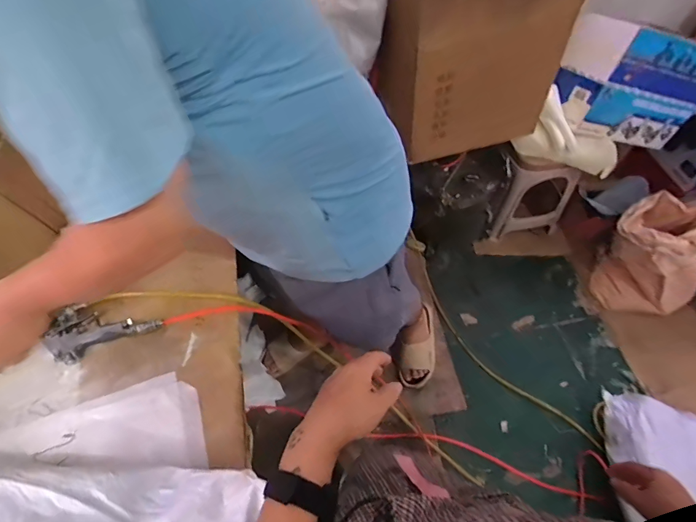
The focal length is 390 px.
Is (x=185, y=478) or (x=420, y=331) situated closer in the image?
(x=185, y=478)

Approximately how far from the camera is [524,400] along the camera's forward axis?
1491 millimetres

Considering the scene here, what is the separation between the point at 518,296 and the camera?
1694 mm

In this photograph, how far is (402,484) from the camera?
21.96 inches

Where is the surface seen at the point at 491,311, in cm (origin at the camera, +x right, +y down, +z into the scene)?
(58.7, 21.0, 166.1)

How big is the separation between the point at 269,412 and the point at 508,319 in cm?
102.5

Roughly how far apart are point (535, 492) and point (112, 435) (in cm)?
131.3

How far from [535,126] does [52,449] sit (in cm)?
161.9

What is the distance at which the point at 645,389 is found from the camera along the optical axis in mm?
1451

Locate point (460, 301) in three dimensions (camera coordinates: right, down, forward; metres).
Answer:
(0.463, 0.169, 1.670)

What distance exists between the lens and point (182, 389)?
2.184ft

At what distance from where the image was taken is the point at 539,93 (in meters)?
1.34

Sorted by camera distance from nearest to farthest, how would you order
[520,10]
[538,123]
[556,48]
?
[520,10] < [556,48] < [538,123]

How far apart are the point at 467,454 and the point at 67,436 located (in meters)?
1.25

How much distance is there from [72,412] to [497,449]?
4.344ft

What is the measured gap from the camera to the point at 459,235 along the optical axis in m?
1.80

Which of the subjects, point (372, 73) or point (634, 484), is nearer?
point (634, 484)

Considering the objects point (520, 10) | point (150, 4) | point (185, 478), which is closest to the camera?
point (150, 4)

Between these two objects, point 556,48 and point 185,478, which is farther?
point 556,48

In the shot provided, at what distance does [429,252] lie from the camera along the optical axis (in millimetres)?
1818

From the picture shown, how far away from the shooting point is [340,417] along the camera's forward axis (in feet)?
1.25

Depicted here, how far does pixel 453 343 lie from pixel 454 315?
0.370ft

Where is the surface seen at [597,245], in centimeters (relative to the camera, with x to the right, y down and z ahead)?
(109.1, -6.8, 180.6)
